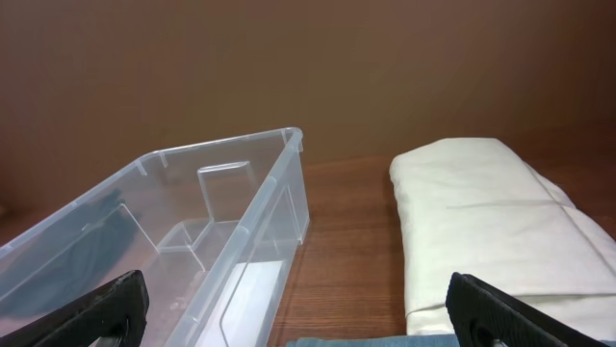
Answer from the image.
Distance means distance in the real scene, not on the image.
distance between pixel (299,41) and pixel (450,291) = 50.9 centimetres
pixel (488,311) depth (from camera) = 7.6 centimetres
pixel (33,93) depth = 65.6 centimetres
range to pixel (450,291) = 9.5 centimetres
